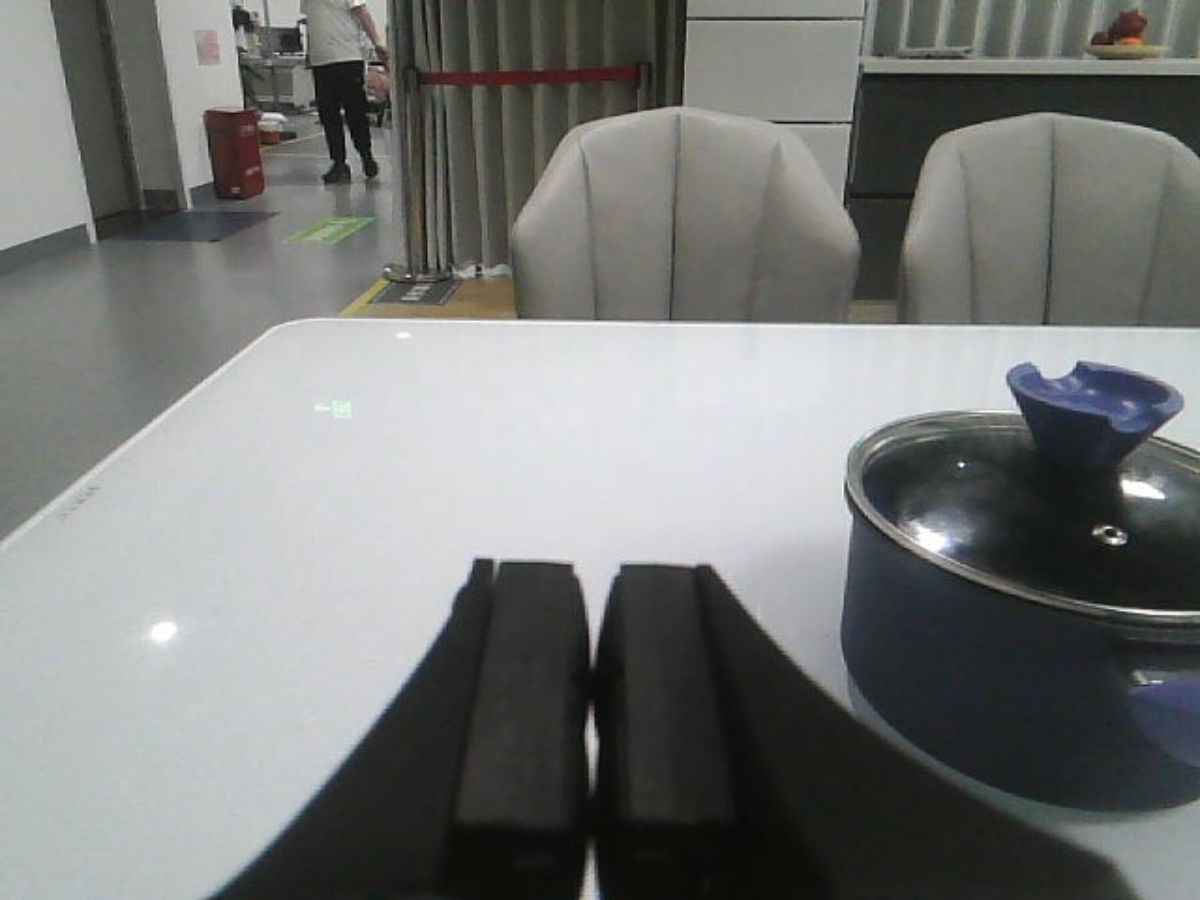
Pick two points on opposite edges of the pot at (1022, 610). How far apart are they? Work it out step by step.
Actual size ≈ 16.2 cm
Opposite edges: (1020, 366), (1020, 794)
Size in the image = 794 − 366 = 428 px
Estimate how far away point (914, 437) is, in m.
0.44
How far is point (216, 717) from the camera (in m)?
0.38
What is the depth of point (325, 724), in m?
0.38
